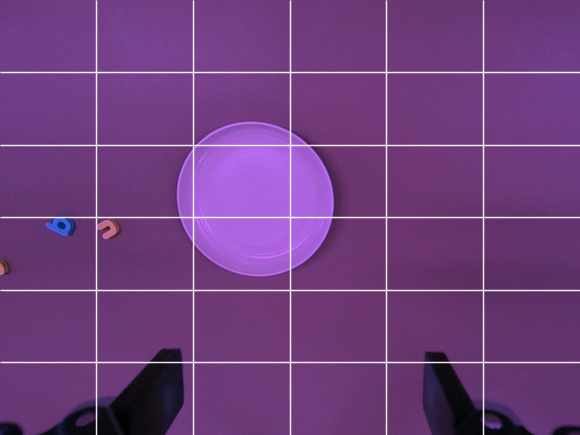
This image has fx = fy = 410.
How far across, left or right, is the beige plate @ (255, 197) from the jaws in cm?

left: 8.8 cm

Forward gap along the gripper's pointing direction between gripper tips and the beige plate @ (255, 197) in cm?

about 38.2 cm

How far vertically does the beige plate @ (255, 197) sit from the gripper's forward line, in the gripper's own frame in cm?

up: 3.4 cm

